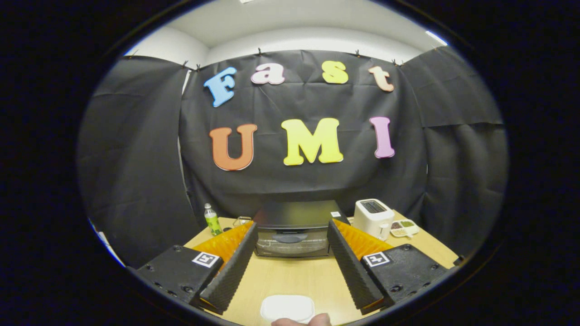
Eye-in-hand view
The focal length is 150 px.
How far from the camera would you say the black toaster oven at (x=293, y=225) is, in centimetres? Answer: 43.3 cm
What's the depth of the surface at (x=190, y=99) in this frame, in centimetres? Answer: 78.3 cm
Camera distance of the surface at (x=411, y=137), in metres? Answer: 0.819 m
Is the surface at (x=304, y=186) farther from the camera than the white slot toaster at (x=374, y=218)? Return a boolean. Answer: true
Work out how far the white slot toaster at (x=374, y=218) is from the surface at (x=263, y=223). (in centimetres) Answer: 39.9 cm
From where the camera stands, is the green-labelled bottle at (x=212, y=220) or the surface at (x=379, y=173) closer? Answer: the green-labelled bottle at (x=212, y=220)
